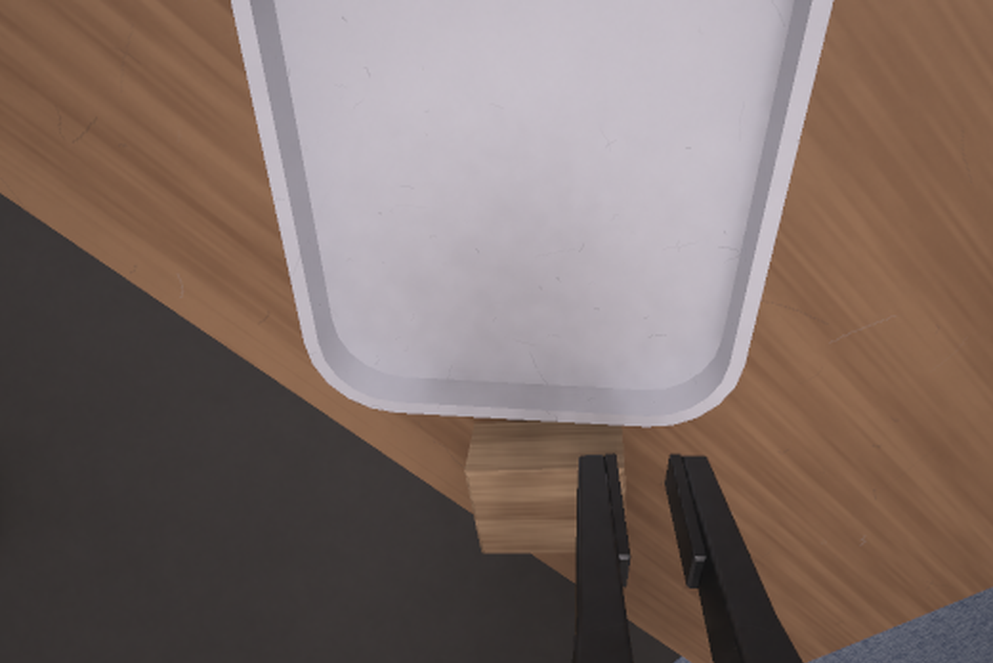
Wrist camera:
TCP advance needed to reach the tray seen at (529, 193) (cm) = 8.8
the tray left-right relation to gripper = left
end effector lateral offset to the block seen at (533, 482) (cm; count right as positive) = -2.0
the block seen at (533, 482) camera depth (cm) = 21.9
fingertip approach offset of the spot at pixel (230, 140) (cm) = 9.7
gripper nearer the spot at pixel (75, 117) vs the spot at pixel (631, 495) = spot at pixel (631, 495)
